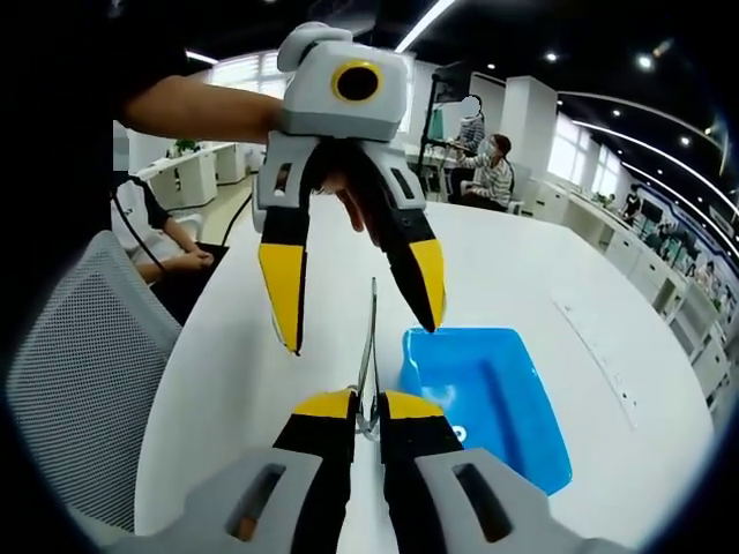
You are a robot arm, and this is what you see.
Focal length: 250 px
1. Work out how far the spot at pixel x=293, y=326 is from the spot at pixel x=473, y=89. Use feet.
About 15.8 ft.
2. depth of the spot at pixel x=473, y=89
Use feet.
Its depth is about 9.8 ft.
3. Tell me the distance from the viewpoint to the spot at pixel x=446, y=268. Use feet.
Somewhere near 1.3 ft.
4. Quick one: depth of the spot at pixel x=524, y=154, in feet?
I'd estimate 9.9 ft.
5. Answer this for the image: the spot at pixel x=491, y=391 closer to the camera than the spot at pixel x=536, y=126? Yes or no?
Yes.
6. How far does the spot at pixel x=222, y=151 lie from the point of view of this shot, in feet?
Roughly 9.8 ft.
